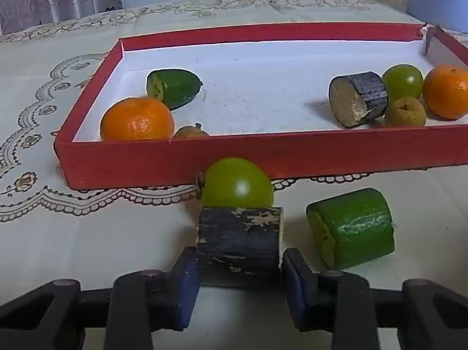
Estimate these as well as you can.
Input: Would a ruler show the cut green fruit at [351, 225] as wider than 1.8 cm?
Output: Yes
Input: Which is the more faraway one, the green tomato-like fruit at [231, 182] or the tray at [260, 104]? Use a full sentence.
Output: When the green tomato-like fruit at [231, 182] and the tray at [260, 104] are compared by camera distance, the farther is the tray.
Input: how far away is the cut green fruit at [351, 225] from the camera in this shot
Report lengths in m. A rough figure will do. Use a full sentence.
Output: The estimated depth of the cut green fruit at [351, 225] from the camera is 0.15 m.
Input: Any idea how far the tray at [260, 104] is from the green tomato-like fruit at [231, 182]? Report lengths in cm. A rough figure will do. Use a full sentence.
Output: The green tomato-like fruit at [231, 182] lies at a distance from the tray at [260, 104] of about 13 cm.
